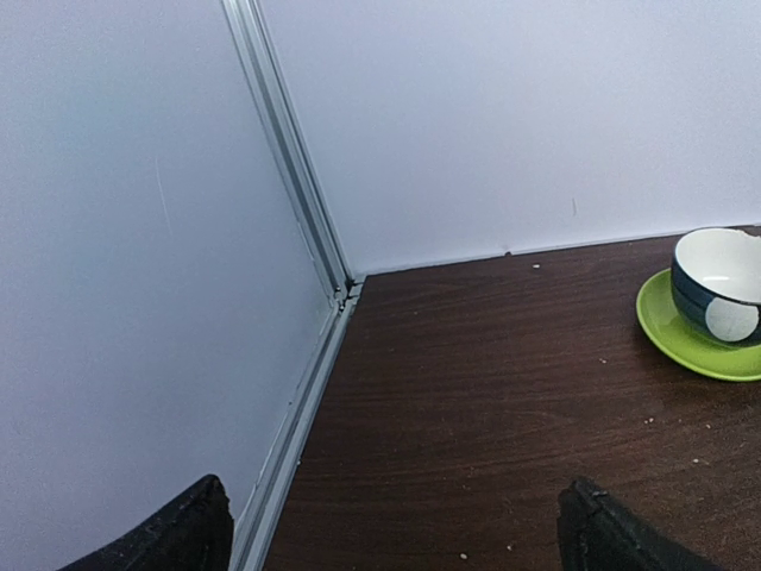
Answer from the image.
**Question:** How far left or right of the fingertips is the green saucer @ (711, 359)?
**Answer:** My estimate is 24.4 cm right.

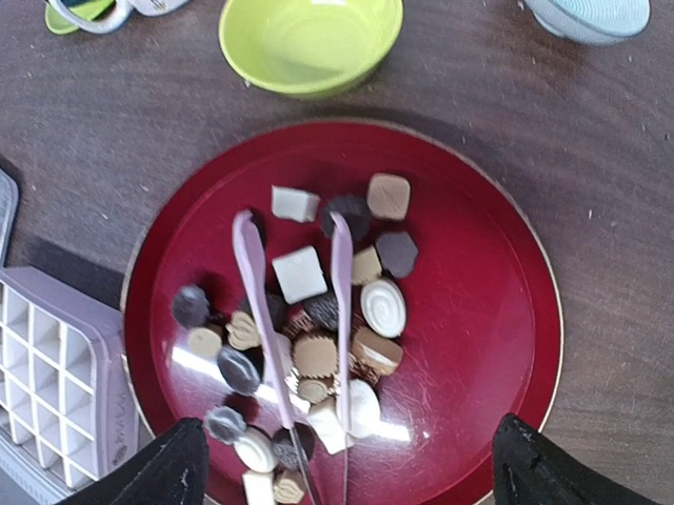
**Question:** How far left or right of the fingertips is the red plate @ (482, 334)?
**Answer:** My estimate is 9.1 cm right.

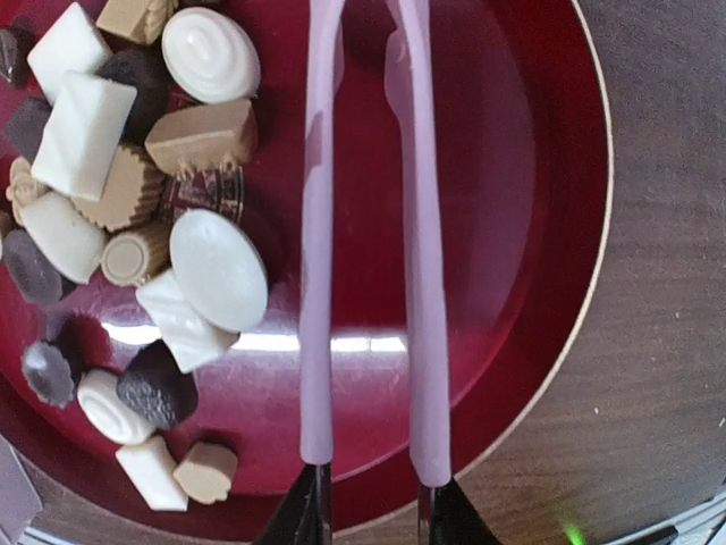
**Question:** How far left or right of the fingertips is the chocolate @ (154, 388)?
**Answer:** My estimate is 7.9 cm left.

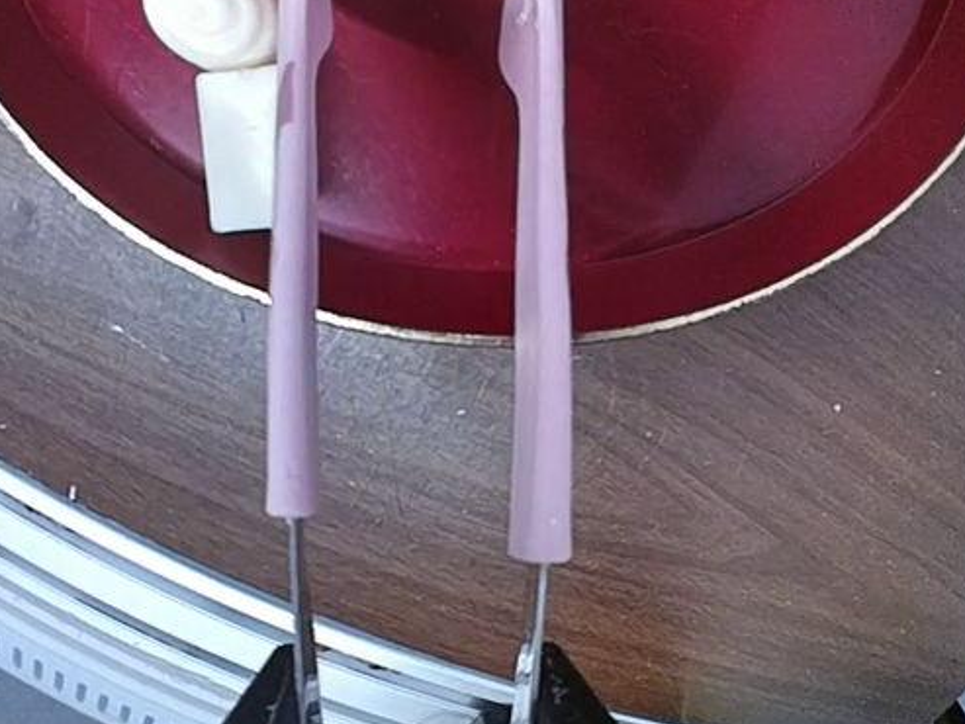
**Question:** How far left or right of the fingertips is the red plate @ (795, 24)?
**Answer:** My estimate is 9.5 cm right.

